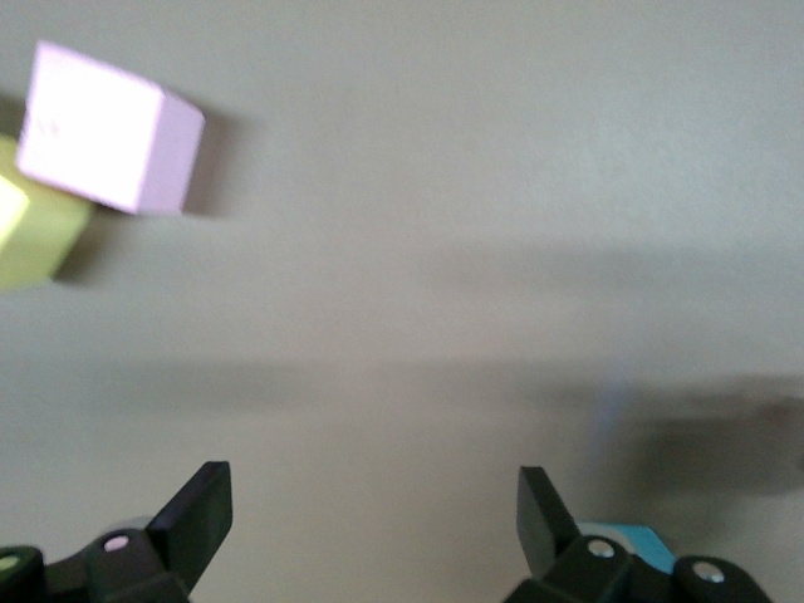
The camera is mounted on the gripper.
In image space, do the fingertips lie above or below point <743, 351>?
Below.
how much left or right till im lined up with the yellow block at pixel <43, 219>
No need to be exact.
19 cm to the left.
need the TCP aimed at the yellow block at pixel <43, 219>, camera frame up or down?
Up.
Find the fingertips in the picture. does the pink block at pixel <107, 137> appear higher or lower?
Higher.
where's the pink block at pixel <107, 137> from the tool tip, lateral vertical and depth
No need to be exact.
14 cm to the left; 14 cm up; 9 cm forward.
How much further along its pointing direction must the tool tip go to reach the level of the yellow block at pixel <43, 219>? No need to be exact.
12 cm.
